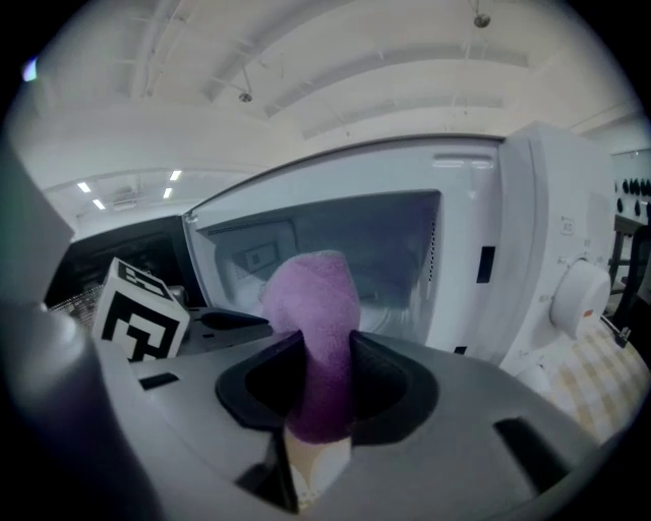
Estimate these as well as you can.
What is the depth value of point (x=285, y=146), in metres? Answer: 3.67
Depth reading at point (x=239, y=132), in metres? Answer: 2.53
Compute the depth of point (x=329, y=118) in camera coordinates. In metres, please. Answer: 3.29
How far does the camera sit from point (x=324, y=123), in metres? Answer: 3.49
Which is nearer to us in this shot, point (x=214, y=134) or point (x=277, y=122)? Answer: point (x=214, y=134)
At what distance from the camera does point (x=310, y=131) appear, in metres? Answer: 3.77
Could you tell me how far apart point (x=324, y=123) and point (x=277, y=122) really are, in metres? Answer: 1.31
